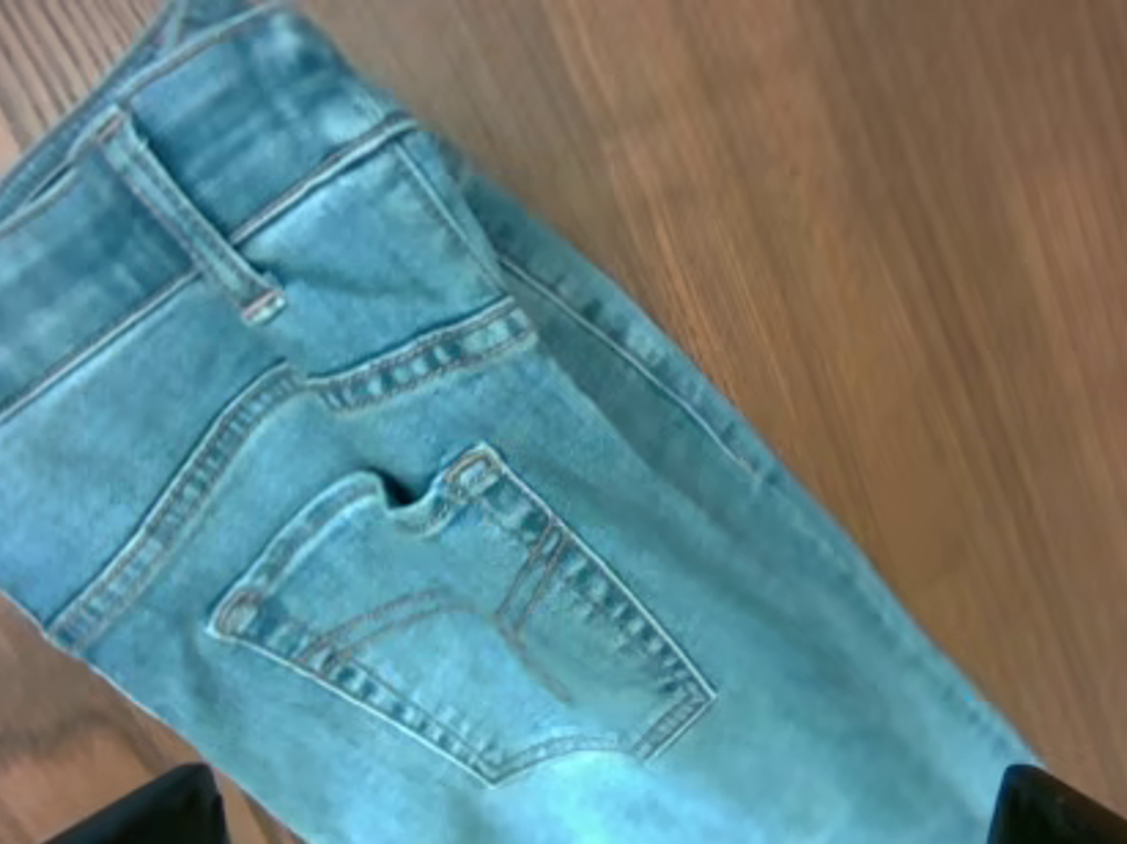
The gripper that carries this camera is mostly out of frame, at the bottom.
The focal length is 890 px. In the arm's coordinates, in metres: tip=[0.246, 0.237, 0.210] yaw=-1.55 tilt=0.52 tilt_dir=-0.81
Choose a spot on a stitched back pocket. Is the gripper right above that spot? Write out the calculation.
Stitched back pocket: at (440, 604)
Spot straight below the gripper: (358, 533)
Error right in the picture ≈ 0.025 m
Error up in the picture ≈ -0.026 m
Picture right, in the arm's axes = (cos(yaw), sin(yaw)) = (cos(-1.55), sin(-1.55)) = (0.021, -1.000)
Picture up, in the arm's axes = (-sin(yaw), cos(yaw)) = (1.000, 0.021)
Move = error right × picture right + error up × picture up = 0.025 × (0.021, -1.000) + (-0.026) × (1.000, 0.021) = (-0.025, -0.026) m
New position = tip + move = (0.246, 0.237) + (-0.025, -0.026) = (0.221, 0.211) m
Distance to move = √((-0.025)² + (-0.026)²) = 0.036 m
Lined up (within 0.02 m)? 0.036 ≥ 0.02, so no
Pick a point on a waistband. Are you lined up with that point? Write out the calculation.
Waistband: at (204, 176)
Spot straight below the gripper: (358, 533)
Error right in the picture ≈ -0.042 m
Error up in the picture ≈ 0.105 m
Picture right, in the arm's axes = (cos(yaw), sin(yaw)) = (cos(-1.55), sin(-1.55)) = (0.021, -1.000)
Picture up, in the arm's axes = (-sin(yaw), cos(yaw)) = (1.000, 0.021)
Move = error right × picture right + error up × picture up = -0.042 × (0.021, -1.000) + 0.105 × (1.000, 0.021) = (0.104, 0.044) m
New position = tip + move = (0.246, 0.237) + (0.104, 0.044) = (0.350, 0.281) m
Distance to move = √(0.104² + 0.044²) = 0.113 m
Lined up (within 0.02 m)? 0.113 ≥ 0.02, so no
